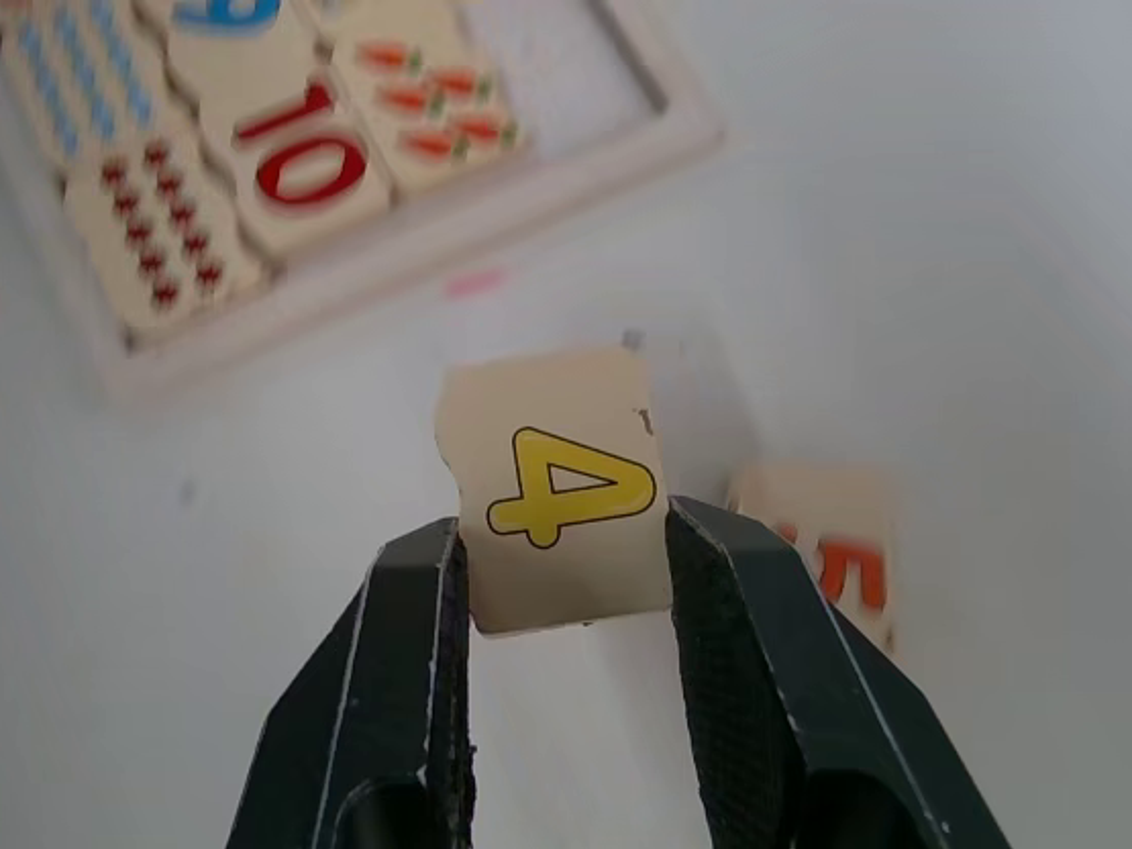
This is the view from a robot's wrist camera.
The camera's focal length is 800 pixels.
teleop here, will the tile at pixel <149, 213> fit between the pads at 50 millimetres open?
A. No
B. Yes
B. Yes
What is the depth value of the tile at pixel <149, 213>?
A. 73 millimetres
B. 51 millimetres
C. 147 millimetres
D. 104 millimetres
C. 147 millimetres
